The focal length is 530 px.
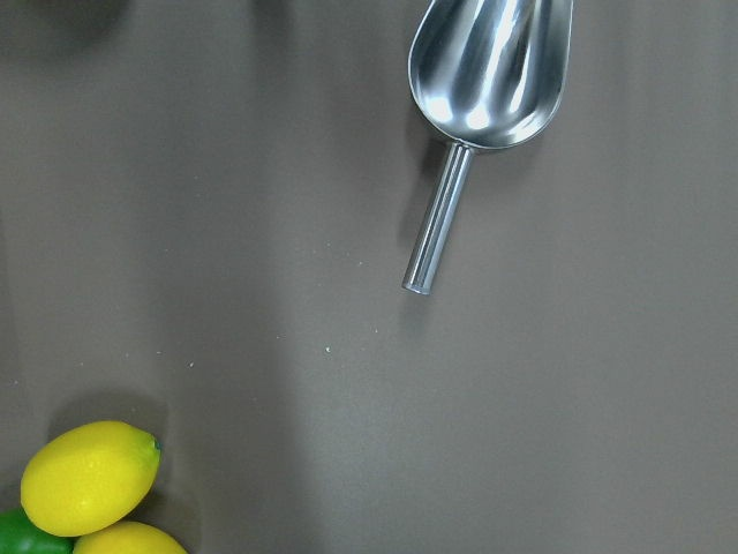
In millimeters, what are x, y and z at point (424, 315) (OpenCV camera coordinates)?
(39, 29, 382)

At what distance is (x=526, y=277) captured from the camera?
381 millimetres

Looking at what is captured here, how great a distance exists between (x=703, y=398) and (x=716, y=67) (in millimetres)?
238

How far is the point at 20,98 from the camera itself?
0.356 meters

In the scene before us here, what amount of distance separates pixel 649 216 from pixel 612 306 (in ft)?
0.225

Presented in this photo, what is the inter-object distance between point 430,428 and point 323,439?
79mm

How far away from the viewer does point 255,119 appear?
0.362 m

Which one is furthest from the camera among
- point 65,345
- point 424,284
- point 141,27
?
point 65,345

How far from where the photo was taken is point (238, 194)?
368mm

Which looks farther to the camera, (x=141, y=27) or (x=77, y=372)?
(x=77, y=372)

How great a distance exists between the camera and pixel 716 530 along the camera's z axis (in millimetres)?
409

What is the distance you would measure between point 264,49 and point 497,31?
0.153 meters

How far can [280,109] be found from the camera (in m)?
0.362

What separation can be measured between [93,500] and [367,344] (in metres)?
0.200

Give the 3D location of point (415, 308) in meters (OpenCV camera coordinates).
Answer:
(0.032, 0.024, 0.381)

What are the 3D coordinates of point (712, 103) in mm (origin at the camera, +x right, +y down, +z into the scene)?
(238, -120, 370)

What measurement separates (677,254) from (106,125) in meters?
0.408

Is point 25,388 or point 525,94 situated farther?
point 25,388

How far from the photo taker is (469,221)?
1.230ft

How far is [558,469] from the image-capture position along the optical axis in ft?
1.309

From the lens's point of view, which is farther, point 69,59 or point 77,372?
point 77,372

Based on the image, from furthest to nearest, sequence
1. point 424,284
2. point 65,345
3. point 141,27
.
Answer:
point 65,345 → point 141,27 → point 424,284

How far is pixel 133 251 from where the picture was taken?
0.370 metres
